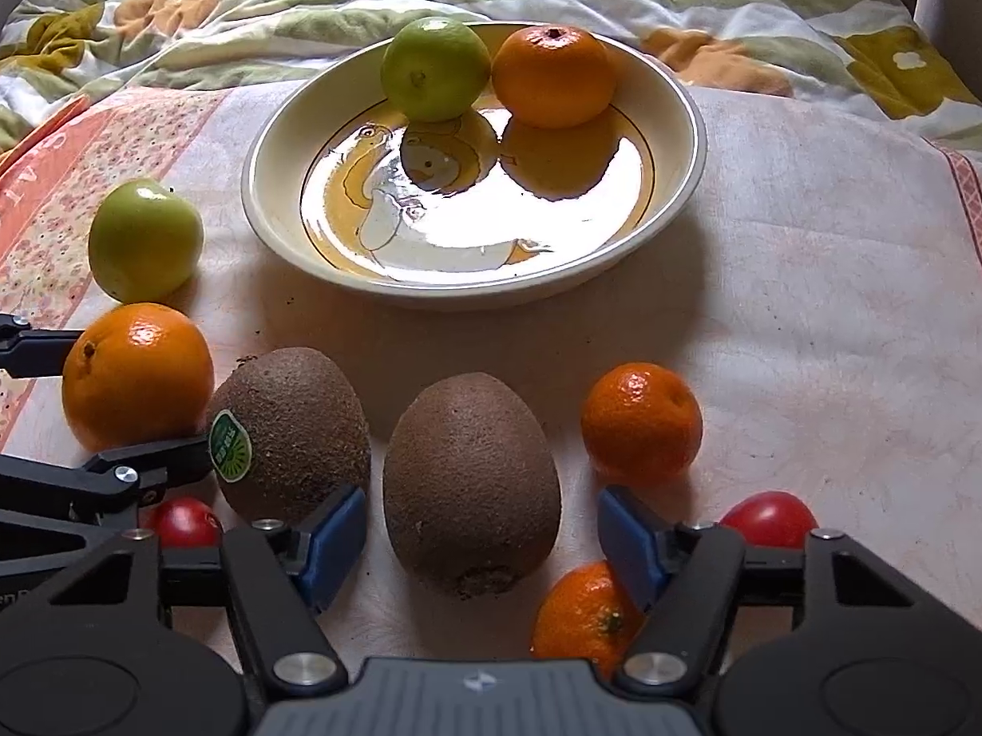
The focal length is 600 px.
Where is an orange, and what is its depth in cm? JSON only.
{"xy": [138, 377], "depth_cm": 17.2}
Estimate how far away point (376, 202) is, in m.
0.26
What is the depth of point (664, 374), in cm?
17.0
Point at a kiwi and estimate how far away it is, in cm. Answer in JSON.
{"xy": [470, 475], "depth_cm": 12.6}
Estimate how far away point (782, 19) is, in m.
0.61
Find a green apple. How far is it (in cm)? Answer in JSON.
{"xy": [435, 68], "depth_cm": 25.4}
